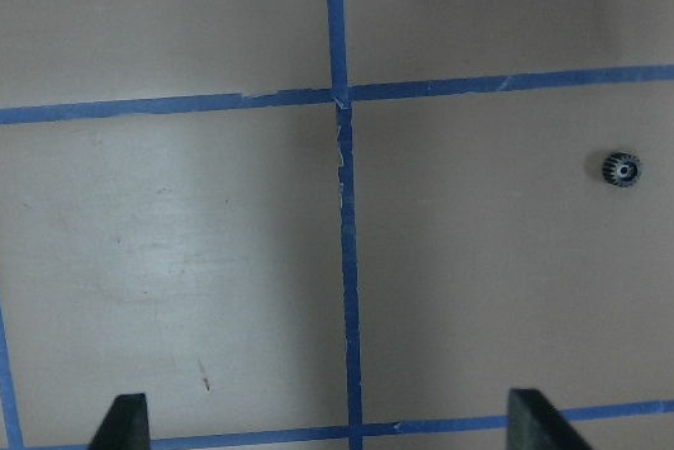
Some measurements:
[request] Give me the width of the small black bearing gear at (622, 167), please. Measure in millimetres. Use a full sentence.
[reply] To grasp the small black bearing gear at (622, 167), the gripper must open about 23 mm.
